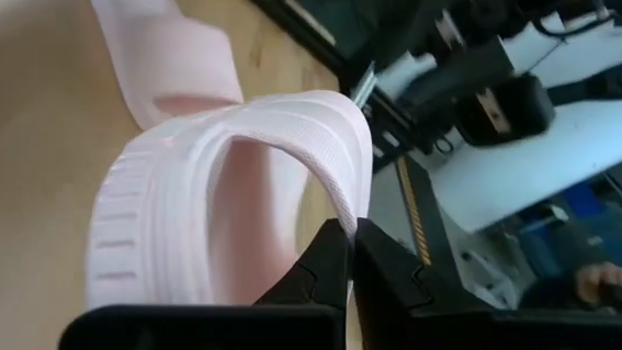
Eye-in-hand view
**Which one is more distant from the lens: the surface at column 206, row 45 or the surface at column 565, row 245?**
surface at column 565, row 245

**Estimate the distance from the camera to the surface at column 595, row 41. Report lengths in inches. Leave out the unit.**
80.8

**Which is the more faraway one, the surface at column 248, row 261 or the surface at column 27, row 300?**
surface at column 27, row 300

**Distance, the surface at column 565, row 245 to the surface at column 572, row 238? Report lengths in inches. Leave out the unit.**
2.2

